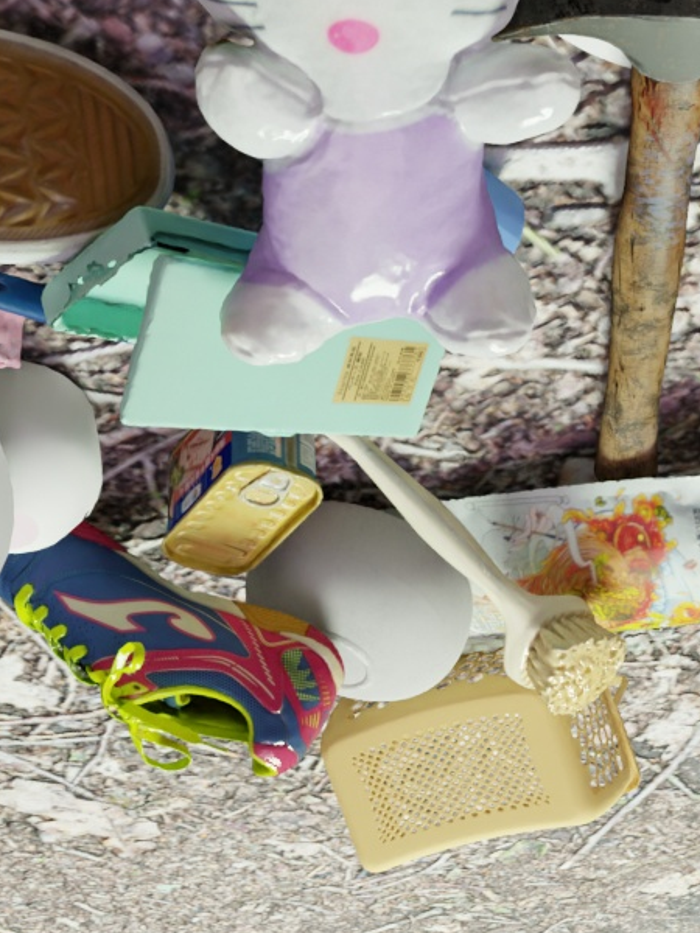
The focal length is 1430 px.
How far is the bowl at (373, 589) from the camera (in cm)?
81.3
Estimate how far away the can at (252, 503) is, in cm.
73.7
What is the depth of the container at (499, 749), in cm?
95.3
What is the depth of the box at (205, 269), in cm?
59.7
